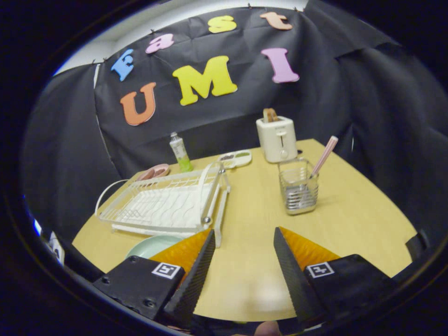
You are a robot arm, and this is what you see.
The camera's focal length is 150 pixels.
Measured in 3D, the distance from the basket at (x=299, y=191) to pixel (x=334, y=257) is 213 mm.
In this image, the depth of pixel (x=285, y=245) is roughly 96 mm.
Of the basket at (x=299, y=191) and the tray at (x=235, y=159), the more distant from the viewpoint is the tray.
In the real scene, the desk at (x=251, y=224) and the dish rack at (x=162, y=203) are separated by 306 mm, point to point.
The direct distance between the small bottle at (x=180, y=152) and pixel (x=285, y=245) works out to 633 mm.
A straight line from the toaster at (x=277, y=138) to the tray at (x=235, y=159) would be 236 mm long.
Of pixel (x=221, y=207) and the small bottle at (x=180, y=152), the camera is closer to pixel (x=221, y=207).
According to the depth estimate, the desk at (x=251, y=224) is 295 mm from the camera.
